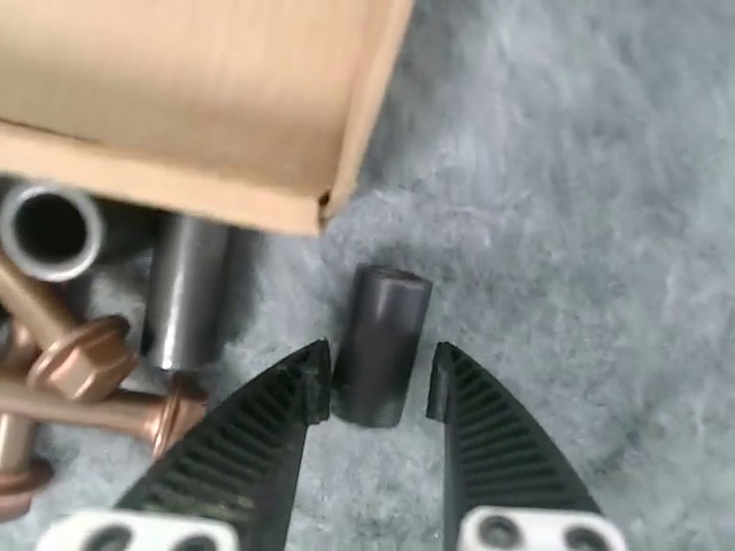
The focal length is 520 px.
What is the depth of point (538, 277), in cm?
13.1
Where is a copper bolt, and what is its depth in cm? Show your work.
Position in the image: (85, 361)
Edges: (27, 382), (67, 309)
Apparent size = sqrt((67 - 27)^2 + (382 - 309)^2) = 83 px
True size: about 1.7 cm
Distance = focal length * true size / apparent size = 520 * 1.7 / 83 = 10.7 cm
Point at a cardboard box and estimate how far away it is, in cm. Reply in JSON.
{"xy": [221, 109], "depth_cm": 12.2}
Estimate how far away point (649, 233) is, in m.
0.130
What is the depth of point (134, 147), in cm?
12.1
